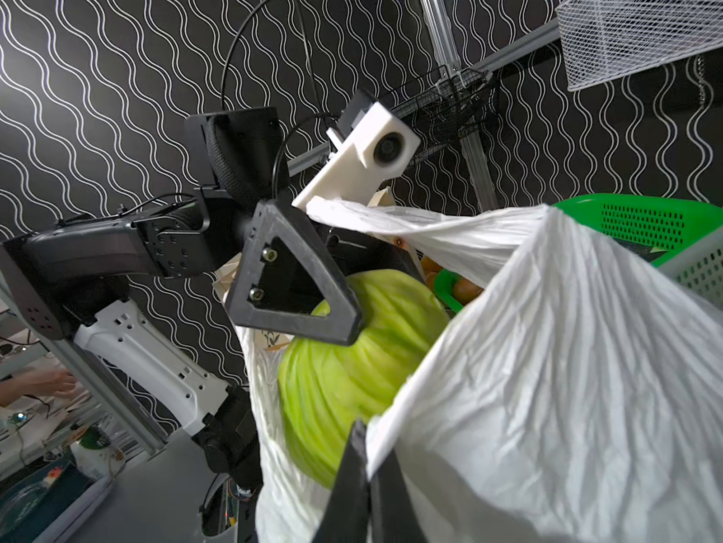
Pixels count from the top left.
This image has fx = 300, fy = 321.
From the lens, the point at (382, 355) is about 126 mm away.
A string stretched from the point at (702, 93) to the point at (626, 22) would measure 194 mm.
The depth of the point at (550, 450) is 76 mm.
By my estimate, the point at (674, 105) is 439 mm from the camera.
The z-distance from the camera to the point at (271, 171) is 236 mm.
